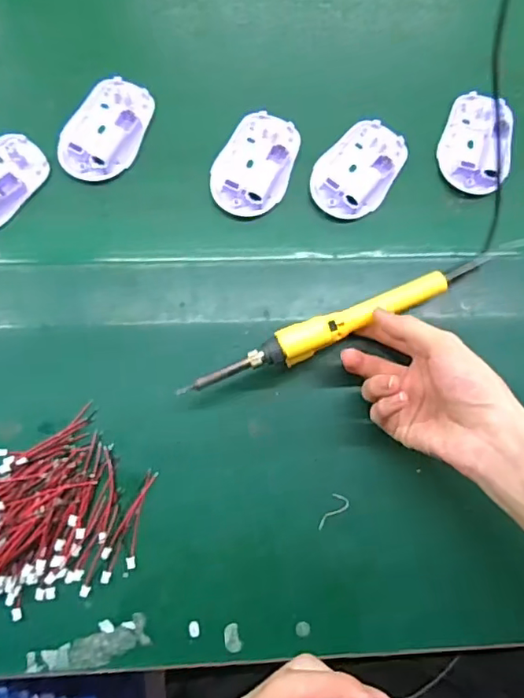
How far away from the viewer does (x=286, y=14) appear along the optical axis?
48.1 centimetres

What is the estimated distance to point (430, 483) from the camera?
1.392ft

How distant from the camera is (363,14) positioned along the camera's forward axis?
0.490 meters

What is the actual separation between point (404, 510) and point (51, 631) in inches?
10.78

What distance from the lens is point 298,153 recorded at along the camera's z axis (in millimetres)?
463

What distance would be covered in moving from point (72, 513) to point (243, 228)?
26.0cm

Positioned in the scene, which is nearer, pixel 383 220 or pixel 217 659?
pixel 217 659

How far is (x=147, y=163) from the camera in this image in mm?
458

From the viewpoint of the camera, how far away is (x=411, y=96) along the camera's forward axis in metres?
0.481

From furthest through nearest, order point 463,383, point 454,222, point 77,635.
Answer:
point 454,222 → point 77,635 → point 463,383

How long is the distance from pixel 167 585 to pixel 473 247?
1.162 ft

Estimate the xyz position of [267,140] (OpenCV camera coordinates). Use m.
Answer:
(0.005, -0.178, 0.463)

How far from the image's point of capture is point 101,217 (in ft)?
1.487

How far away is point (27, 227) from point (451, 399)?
0.351 metres

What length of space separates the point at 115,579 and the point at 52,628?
0.054m

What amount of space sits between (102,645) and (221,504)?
0.129m

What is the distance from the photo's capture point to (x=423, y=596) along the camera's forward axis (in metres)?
0.412

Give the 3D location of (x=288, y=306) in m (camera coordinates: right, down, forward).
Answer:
(0.021, -0.034, 0.440)

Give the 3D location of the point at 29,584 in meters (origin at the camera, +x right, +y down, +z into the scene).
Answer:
(-0.166, 0.168, 0.396)

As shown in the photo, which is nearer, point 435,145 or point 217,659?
point 217,659

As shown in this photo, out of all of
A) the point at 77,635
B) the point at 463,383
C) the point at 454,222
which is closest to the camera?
the point at 463,383

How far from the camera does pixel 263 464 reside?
1.402ft

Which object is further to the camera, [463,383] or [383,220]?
[383,220]
